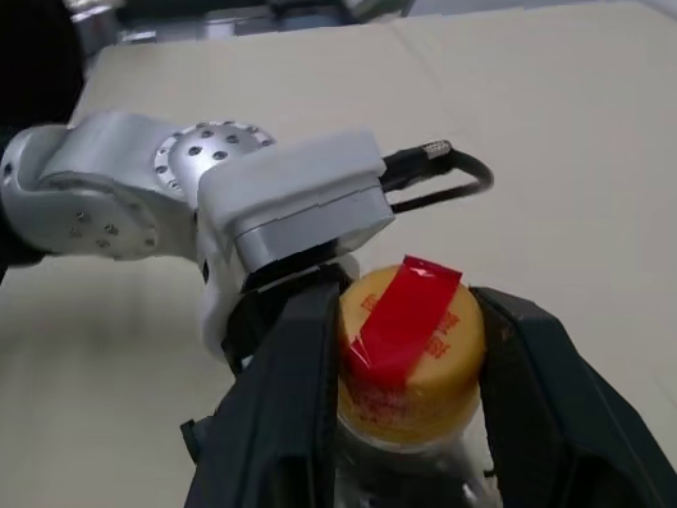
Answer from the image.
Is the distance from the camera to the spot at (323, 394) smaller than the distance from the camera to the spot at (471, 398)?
Yes.
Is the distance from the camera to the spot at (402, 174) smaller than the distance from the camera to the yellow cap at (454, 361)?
No.
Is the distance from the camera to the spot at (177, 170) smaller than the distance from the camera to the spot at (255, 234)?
No.
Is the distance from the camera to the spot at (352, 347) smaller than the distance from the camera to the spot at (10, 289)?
Yes.
